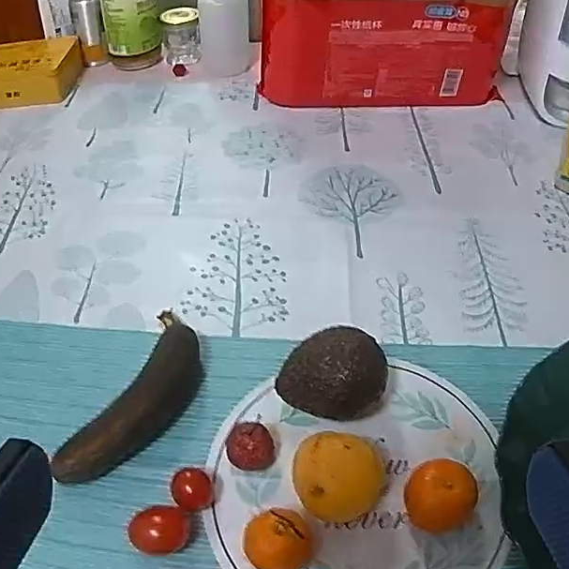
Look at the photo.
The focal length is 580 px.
Input: Printing this photo line by line beginning at the top, would the avocado start printing later than the red tomato near [158, 530]?
Output: no
Input: If the red tomato near [158, 530] and the avocado were swept rightward together in the camera's view, which of the avocado or the red tomato near [158, 530] would be at the back, liable to be bumped from behind?
Output: the red tomato
Input: Mirror the photo across its vertical centre line. From the avocado, which way is the red tomato near [158, 530] now, left or right?
Output: right
Input: If you crop this photo from the top edge downward, is the avocado the last of the two to be cut away, compared with the red tomato near [158, 530]?
Output: no
Input: With x growing to the right, is centre_x minus the yellow box near [23, 72]'s x less than zero?
Output: no
